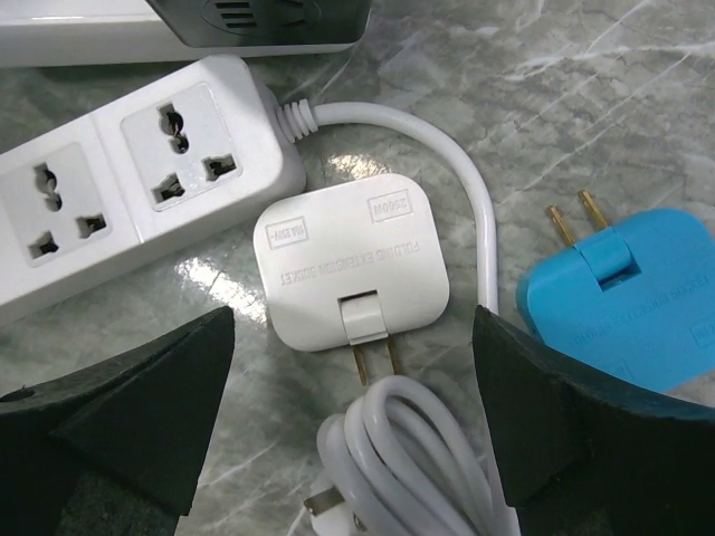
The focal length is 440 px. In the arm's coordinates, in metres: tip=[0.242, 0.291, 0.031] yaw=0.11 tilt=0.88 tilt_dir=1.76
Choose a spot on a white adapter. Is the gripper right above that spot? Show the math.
White adapter: pixel (349, 254)
Spot straight below the gripper: (354, 316)
Gap right in the picture ≈ -0.001 m
Gap up in the picture ≈ 0.023 m
Picture right, in the arm's axes = (cos(yaw), sin(yaw)) = (cos(0.11), sin(0.11)) = (0.994, 0.110)
Picture up, in the arm's axes = (-sin(yaw), cos(yaw)) = (-0.110, 0.994)
Move = gap right · picture right + gap up · picture up = -0.001 · (0.994, 0.110) + 0.023 · (-0.110, 0.994) = (-0.004, 0.023) m
Target = tip + move = (0.242, 0.291) + (-0.004, 0.023) = (0.238, 0.314) m
Distance to move = √((-0.004)² + 0.023²) = 0.023 m
Lined up (within 0.02 m)? 0.023 ≥ 0.02, so no
